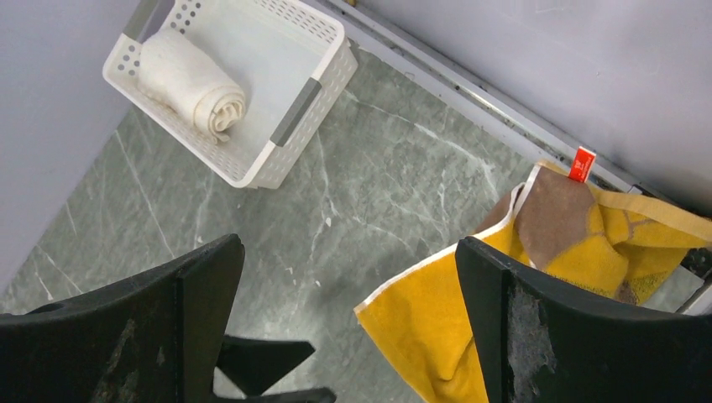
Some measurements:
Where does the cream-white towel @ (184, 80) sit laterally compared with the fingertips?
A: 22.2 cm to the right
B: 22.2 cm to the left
B
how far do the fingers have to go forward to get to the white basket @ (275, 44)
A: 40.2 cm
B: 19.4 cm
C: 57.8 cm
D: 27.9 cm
A
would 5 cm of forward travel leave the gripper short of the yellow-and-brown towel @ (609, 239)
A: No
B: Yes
B
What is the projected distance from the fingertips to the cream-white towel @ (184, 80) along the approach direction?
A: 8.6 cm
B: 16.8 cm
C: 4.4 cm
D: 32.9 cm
D
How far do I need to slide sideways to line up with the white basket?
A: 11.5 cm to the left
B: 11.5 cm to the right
A
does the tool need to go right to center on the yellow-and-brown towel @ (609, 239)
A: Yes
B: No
A
